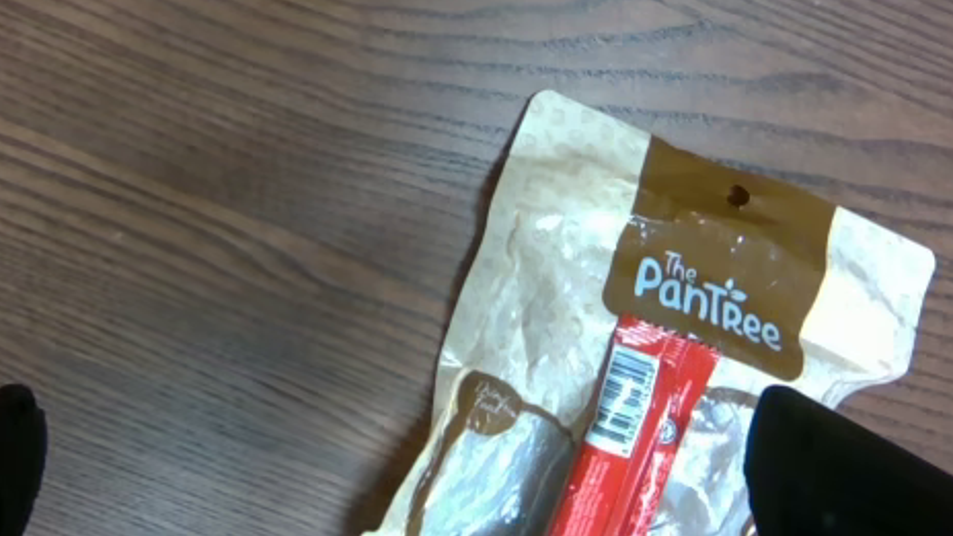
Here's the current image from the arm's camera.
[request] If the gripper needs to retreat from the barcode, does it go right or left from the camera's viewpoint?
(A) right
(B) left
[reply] B
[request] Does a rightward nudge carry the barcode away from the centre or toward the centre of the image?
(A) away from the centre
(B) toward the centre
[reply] A
